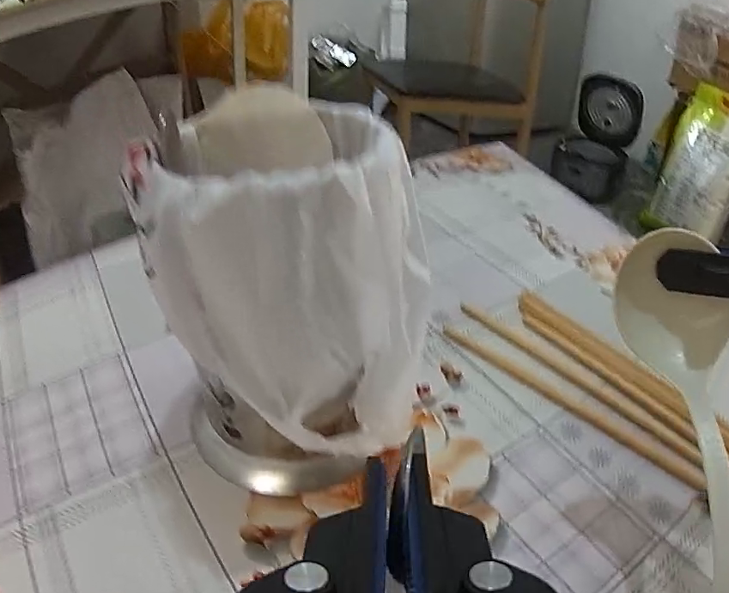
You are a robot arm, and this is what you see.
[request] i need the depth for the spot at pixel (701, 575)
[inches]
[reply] about 8 in
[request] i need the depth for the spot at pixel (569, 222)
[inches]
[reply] about 20 in
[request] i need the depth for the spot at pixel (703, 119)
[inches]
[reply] about 51 in
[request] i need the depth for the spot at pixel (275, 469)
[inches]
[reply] about 10 in
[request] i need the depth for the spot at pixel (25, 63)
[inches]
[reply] about 56 in
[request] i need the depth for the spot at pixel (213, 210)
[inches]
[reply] about 7 in
